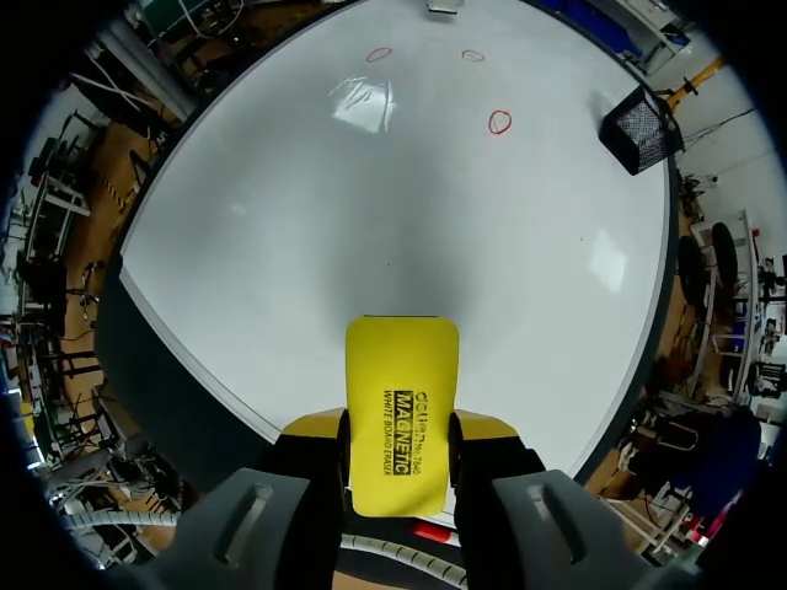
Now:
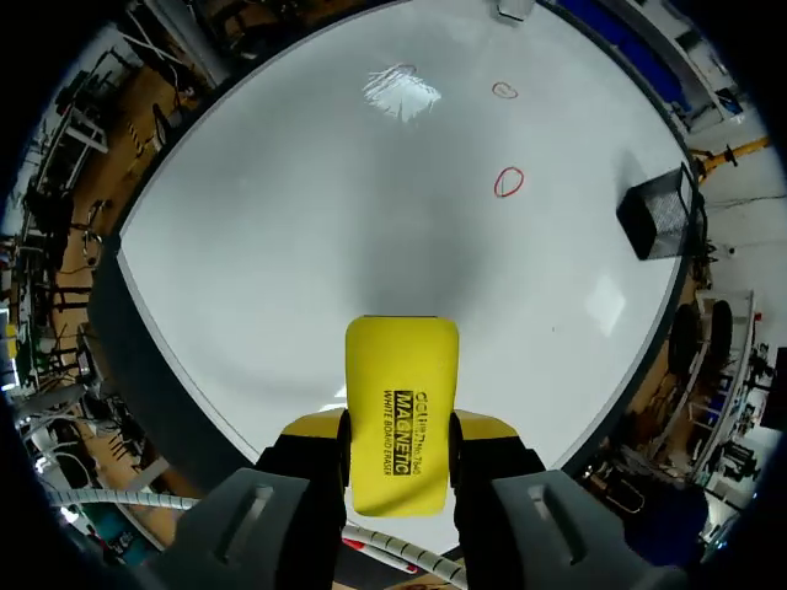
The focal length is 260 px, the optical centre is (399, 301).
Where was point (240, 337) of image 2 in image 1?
[268, 311]
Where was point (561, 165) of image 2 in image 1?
[538, 105]
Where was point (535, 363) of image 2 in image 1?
[574, 276]
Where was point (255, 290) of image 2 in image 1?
[280, 256]
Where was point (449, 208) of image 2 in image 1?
[455, 148]
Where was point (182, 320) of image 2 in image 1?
[200, 313]
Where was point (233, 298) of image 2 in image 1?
[255, 271]
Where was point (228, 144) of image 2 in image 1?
[228, 138]
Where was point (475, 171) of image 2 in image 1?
[468, 117]
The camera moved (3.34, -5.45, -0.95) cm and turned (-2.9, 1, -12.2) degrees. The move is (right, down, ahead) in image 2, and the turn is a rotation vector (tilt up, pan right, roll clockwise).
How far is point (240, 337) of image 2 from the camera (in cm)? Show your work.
Match in image 1: (268, 311)
Lens distortion: too large to triangulate
Depth by eye ~ 19.0 cm
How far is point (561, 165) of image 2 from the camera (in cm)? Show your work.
Match in image 1: (538, 105)
Lens distortion: too large to triangulate
Depth by eye ~ 20.1 cm
